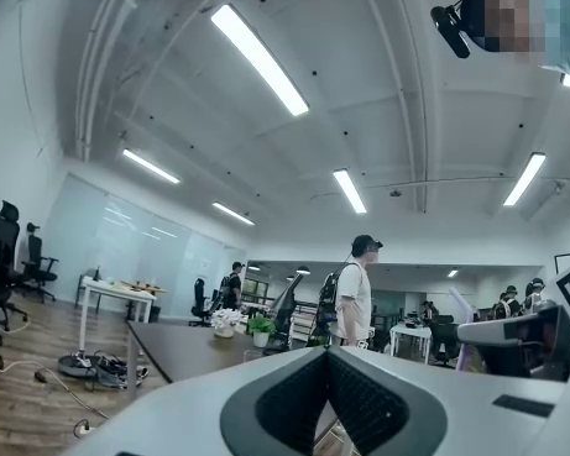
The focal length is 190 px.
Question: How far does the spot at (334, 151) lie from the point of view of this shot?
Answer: 3.233 m.

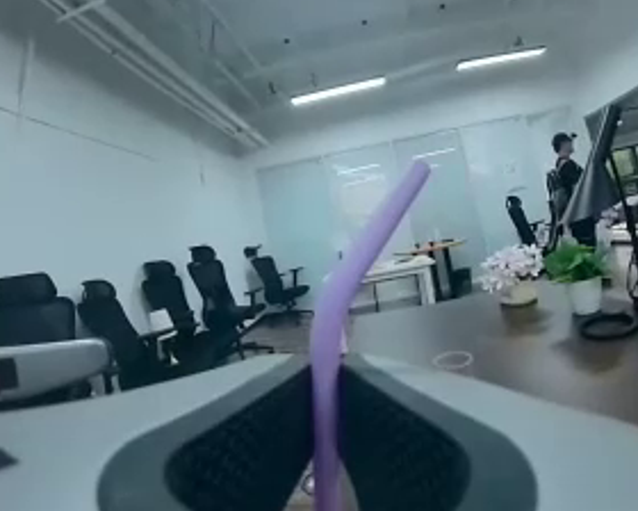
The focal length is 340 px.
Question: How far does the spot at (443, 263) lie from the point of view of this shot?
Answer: 4.528 m.

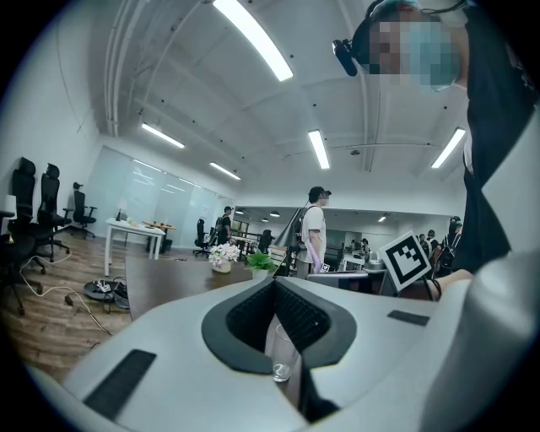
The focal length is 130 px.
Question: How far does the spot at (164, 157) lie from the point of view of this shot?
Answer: 3.128 m.

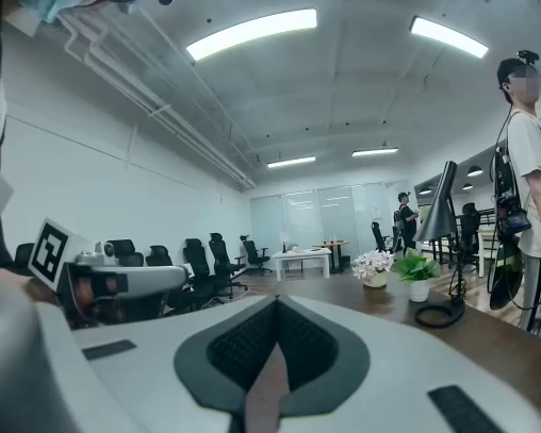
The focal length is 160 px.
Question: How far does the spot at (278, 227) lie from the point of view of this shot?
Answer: 4.906 m.

